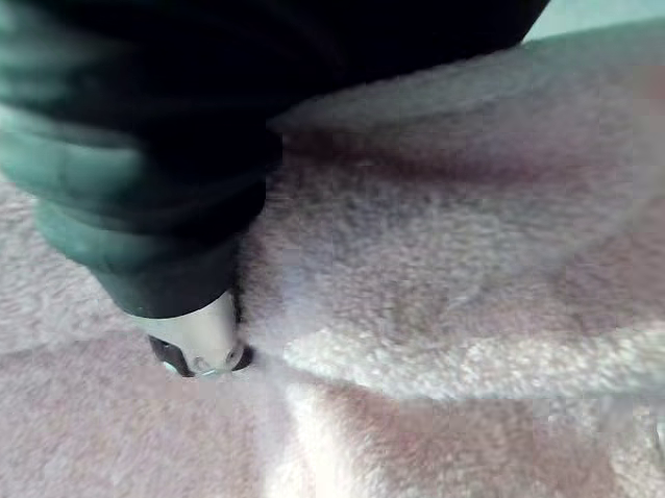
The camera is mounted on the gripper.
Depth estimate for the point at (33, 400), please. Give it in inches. Close to 3.4 in.
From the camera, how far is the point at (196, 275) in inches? The depth is 2.5 in.
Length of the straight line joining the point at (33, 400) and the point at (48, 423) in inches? 0.3 in or so.
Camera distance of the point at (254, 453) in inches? Its depth is about 3.6 in.
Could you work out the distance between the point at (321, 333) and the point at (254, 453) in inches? Best guess: 2.0 in.
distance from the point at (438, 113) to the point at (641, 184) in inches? 2.3 in
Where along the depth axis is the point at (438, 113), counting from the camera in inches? The point at (438, 113) sits about 3.1 in away.
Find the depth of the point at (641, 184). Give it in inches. Close to 3.4 in.
